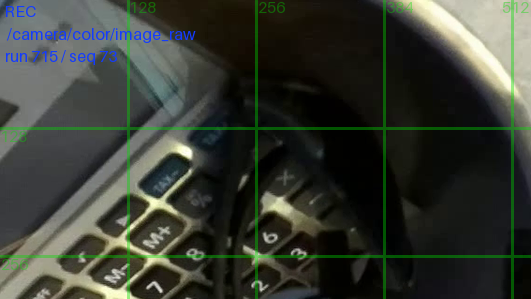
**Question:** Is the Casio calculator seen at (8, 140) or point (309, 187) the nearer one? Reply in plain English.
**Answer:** Looks like the Casio calculator seen at (8, 140).

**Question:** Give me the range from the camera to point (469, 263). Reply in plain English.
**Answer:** The camera is 200 millimetres from point (469, 263).

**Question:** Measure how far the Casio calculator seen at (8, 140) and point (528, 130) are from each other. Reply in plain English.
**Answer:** Somewhere around 117 millimetres.

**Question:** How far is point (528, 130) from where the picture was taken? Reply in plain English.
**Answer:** 155 millimetres, roughly.

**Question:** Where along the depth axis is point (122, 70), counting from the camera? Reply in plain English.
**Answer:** Its depth is about 152 millimetres.

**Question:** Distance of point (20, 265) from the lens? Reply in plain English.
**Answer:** Somewhere near 185 millimetres.

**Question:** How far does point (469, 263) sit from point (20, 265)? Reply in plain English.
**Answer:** Roughly 127 millimetres in a straight line.

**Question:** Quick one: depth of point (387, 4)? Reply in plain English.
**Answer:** Depth: 145 millimetres.

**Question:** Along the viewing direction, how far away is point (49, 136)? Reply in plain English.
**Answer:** Looks like 158 millimetres.

